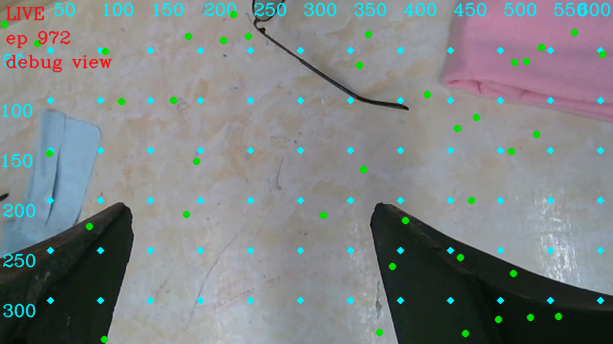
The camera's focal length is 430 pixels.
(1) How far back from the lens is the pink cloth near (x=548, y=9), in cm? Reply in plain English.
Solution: Around 26.7 centimetres.
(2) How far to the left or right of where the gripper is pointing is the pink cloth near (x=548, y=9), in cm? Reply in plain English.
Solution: 18.4 centimetres right, approximately.
